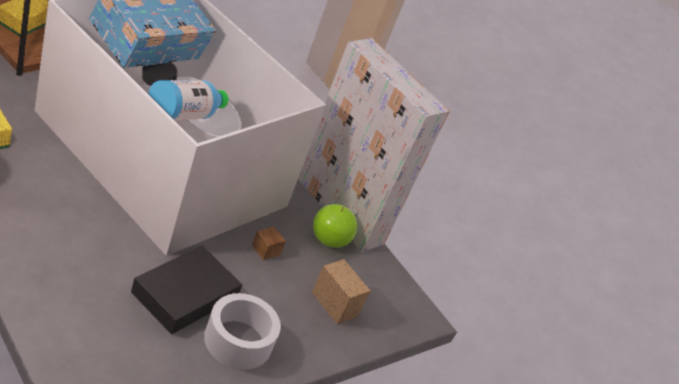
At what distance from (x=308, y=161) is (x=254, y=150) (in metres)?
0.241

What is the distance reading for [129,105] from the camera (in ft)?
4.498

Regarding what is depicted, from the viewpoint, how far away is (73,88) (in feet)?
4.808

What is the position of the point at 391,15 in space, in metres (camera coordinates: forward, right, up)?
(2.917, 0.161, 0.543)

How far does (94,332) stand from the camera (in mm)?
1268

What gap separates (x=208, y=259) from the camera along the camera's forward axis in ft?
4.577

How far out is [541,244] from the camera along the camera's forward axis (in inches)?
113.27

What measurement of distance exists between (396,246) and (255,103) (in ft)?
3.824

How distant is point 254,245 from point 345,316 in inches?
7.51

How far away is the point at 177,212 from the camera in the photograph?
1364mm

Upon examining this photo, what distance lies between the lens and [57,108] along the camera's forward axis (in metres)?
1.519

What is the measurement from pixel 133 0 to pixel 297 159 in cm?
36.0

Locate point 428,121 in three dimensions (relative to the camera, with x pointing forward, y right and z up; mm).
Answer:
(1407, 132, 104)

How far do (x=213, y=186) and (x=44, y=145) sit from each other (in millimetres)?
333

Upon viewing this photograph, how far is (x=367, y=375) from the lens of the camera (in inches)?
88.97

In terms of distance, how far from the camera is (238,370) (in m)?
1.300

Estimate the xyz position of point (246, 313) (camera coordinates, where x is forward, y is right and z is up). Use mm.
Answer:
(1356, -135, -178)
